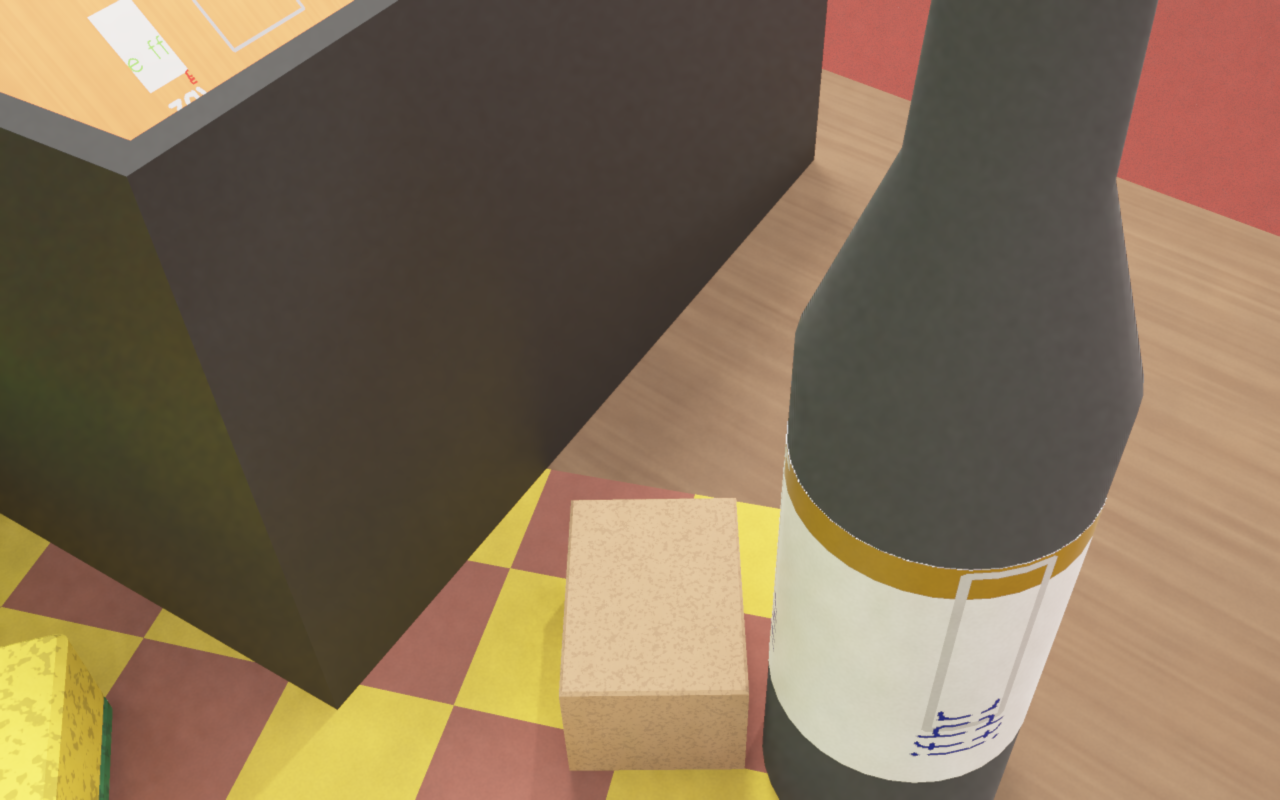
### Estimate how far the box at (654,636) lies from point (1155,756) in the physical scene. No need to be exact. Tell me briefly.
Just about 13 cm.

### Which is at less depth: the box at (654,636) or point (785,79)? Tell me briefly.
The box at (654,636) is the nearer one.

### I'd like to know which is nearer the camera: point (668,486) or point (1016,646). Tell me briefly.
That would be point (1016,646).

### Could you estimate how far point (646,363) is from the camera? No need to be exact. Tell me briefly.
Looks like 41 cm.

### which is nearer, point (937,599) or point (240,59)
Tell me briefly.
Point (937,599), it seems.

### depth from camera for point (1155,756)
No need to be exact. Tell me briefly.
Approximately 30 cm.

### Point (785,79) and point (1016,646): distance? No need to be exact. Tell me briefly.
Somewhere around 27 cm.

